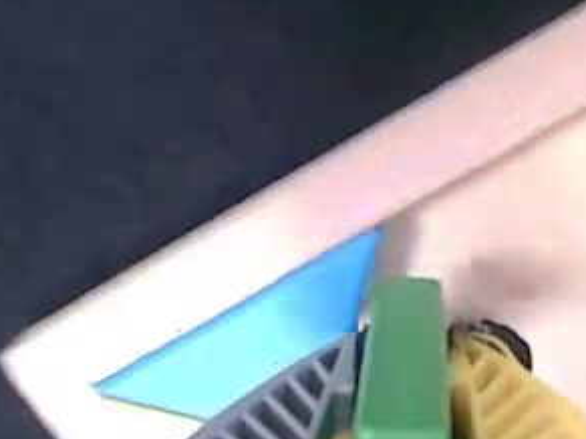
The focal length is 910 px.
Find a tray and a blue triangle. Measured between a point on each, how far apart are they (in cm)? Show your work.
Tray: at (560, 77), depth: about 11.2 cm
Blue triangle: at (242, 341), depth: about 12.4 cm
Difference in the image plane: about 5.3 cm
Depth difference = 12.4 - 11.2 = 1.2 cm
Straight-line distance = sqrt(difference in the image plane^2 + depth difference^2) = sqrt(5.3^2 + 1.2^2) = 5.4 cm
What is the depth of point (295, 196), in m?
0.118
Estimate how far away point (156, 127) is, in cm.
11.9
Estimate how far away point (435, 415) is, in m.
0.099
